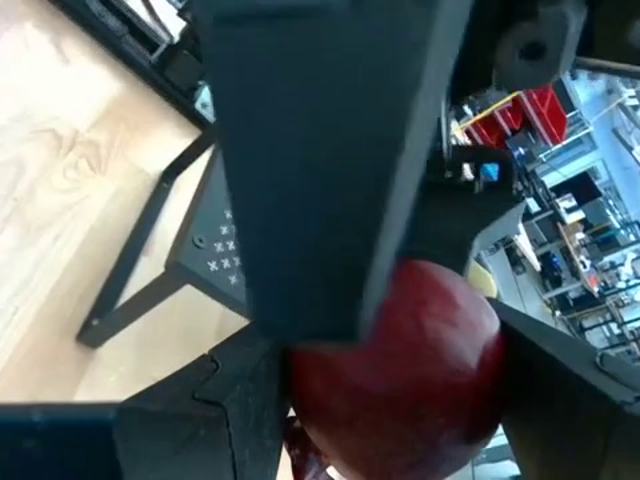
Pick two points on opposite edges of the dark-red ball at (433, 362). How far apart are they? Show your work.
Actual size ≈ 4.3 cm
Edges: (324, 452), (494, 313)
Apparent size = sqrt((494 - 324)^2 + (452 - 313)^2) = 220 px
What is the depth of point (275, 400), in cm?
8.3
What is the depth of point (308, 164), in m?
0.047
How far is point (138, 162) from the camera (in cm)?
43.1
